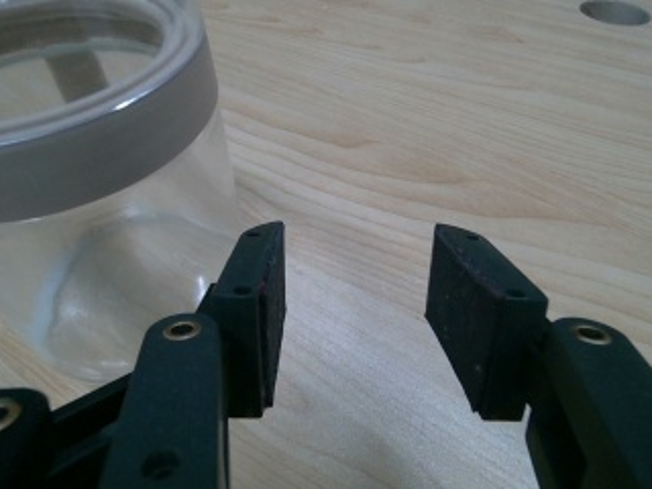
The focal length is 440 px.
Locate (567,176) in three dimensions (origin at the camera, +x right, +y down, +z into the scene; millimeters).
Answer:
(113, -32, 208)

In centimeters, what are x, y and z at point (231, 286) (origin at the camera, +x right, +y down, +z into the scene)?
(-1.6, 0.7, 7.7)

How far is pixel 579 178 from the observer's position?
20.6 cm

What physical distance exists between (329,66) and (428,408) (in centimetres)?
21.9

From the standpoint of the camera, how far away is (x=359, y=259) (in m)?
0.174

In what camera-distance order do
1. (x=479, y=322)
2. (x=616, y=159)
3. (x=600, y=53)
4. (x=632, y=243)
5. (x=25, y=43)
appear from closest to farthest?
(x=479, y=322), (x=25, y=43), (x=632, y=243), (x=616, y=159), (x=600, y=53)

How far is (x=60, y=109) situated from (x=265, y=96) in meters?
0.188

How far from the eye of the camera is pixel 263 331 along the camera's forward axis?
7.8 cm

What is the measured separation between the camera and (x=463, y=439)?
0.423 ft

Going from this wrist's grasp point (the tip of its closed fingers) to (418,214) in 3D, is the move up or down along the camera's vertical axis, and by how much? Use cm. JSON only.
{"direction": "up", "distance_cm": 1.9}

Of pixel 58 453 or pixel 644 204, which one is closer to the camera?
pixel 58 453

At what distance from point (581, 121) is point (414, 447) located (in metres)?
0.200

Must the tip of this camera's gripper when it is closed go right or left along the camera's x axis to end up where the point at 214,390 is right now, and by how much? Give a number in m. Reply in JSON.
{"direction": "left", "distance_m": 0.022}

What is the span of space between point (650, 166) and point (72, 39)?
245mm

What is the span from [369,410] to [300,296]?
4.8 centimetres

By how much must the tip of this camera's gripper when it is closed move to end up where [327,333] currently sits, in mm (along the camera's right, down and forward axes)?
(-7, 24, 40)

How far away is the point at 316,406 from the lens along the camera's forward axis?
0.445 ft

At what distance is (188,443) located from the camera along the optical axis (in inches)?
1.98

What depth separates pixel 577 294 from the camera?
163mm

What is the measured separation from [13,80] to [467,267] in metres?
0.134

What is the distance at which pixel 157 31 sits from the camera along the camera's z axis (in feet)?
0.356

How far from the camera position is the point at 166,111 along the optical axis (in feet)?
0.283

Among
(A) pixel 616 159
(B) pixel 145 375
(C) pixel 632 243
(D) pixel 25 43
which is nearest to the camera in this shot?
(B) pixel 145 375

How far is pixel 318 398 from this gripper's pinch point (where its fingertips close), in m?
0.049

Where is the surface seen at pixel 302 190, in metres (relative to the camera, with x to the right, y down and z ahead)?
(-0.011, -0.024, 0.201)

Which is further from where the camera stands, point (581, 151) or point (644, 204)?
point (581, 151)

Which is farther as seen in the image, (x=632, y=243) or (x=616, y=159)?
(x=616, y=159)
